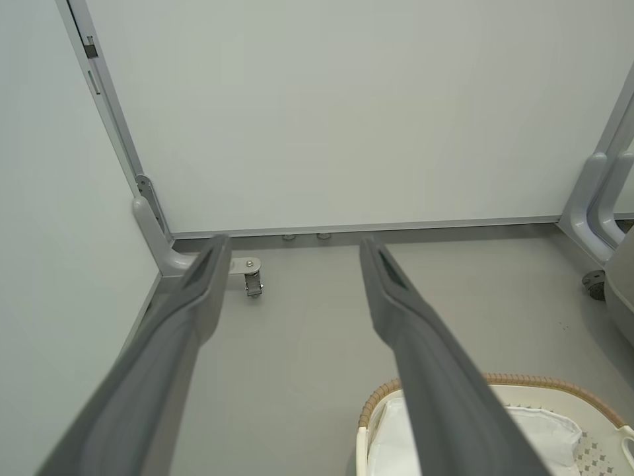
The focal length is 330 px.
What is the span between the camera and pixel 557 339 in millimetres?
619

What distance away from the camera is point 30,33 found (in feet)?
1.020

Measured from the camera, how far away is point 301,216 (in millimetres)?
732

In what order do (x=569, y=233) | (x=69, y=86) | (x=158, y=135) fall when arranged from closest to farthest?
(x=69, y=86) < (x=158, y=135) < (x=569, y=233)

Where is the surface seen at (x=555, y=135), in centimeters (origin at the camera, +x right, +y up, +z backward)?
(47.0, 20.2, -65.8)

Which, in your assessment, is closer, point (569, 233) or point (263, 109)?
point (263, 109)

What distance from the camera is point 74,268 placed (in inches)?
15.38

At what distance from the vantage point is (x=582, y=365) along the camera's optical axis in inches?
22.80

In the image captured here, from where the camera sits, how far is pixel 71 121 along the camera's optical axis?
0.386 metres

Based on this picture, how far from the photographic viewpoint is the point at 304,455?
46.9cm

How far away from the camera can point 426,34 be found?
528 millimetres

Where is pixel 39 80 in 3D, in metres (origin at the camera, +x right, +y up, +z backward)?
(-0.320, 0.182, -0.329)

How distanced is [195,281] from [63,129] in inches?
16.97

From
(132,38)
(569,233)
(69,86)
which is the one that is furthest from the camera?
(569,233)

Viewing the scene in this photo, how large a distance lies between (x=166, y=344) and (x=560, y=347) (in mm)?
732

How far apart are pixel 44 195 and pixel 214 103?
12.75 inches

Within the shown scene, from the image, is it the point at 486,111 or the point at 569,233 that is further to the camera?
the point at 569,233

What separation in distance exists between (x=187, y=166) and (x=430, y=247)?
59.4cm

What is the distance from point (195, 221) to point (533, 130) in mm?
723

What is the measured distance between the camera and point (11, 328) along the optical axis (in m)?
0.295

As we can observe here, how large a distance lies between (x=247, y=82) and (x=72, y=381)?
52.4 centimetres

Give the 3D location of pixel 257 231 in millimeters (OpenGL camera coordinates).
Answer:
(-138, 15, -750)
